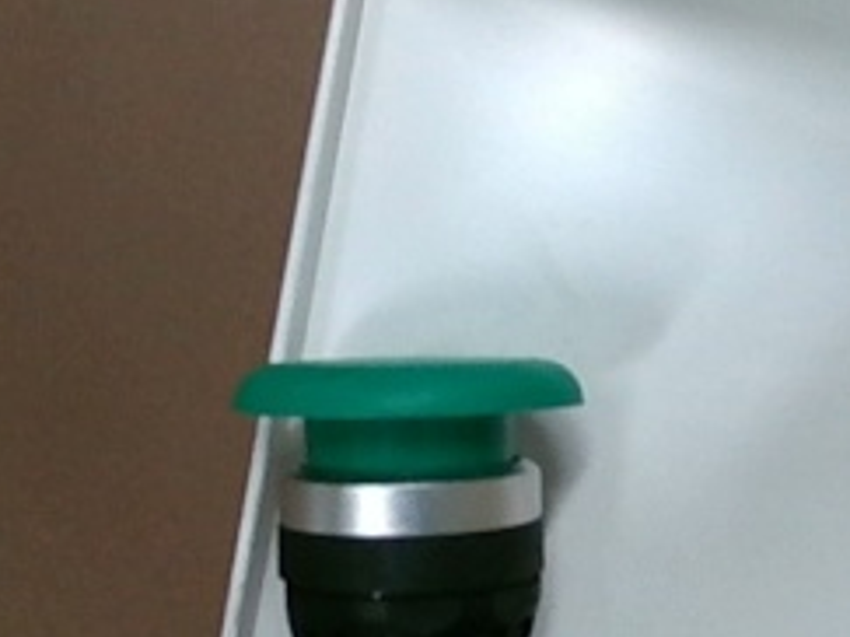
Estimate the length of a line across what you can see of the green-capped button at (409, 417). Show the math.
Physical size ≈ 1.3 cm
Edge pixels: (409, 358), (409, 477)
Size in the image = 477 − 358 = 119 px
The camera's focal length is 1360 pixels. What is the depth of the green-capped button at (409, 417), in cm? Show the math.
Depth = focal length × physical size / size in the image = 1360 × 1.3 / 119 = 14.9 cm
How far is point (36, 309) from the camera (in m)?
0.262
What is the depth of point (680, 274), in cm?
18.3
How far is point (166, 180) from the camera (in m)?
0.263
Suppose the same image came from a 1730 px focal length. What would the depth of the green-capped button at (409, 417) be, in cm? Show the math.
Depth = focal length × physical size / size in the image = 1730 × 1.3 / 119 = 18.9 cm
